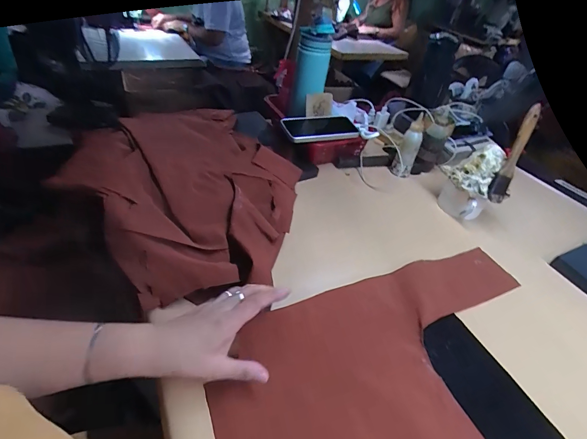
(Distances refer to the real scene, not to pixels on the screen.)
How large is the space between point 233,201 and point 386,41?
5.836ft

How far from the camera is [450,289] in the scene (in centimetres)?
50.3

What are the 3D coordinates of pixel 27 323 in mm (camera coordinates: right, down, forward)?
(-255, 100, 316)

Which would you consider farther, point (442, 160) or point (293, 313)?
point (442, 160)

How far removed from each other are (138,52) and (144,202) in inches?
39.06

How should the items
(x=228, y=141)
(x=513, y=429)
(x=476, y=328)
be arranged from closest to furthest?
1. (x=513, y=429)
2. (x=476, y=328)
3. (x=228, y=141)

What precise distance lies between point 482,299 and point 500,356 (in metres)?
0.085

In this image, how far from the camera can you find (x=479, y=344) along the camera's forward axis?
0.455 m

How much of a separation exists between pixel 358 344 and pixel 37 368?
330mm

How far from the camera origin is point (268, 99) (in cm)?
75.6

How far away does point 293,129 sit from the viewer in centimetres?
72.3

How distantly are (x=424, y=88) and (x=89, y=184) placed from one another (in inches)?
29.56

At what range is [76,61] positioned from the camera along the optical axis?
3.589ft

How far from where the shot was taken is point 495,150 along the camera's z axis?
588mm

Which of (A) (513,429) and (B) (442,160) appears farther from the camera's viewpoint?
(B) (442,160)

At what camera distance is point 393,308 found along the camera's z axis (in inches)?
17.62

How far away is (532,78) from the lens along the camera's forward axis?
91.8 centimetres

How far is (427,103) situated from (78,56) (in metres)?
1.076

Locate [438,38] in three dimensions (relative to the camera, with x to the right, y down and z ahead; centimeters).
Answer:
(33.6, -42.1, 76.5)

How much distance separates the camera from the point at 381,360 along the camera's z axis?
0.400m

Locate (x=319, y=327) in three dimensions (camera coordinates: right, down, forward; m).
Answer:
(0.032, 0.131, 0.401)

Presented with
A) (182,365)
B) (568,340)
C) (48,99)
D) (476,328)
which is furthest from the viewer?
(48,99)

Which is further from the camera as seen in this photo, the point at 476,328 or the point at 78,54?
the point at 78,54
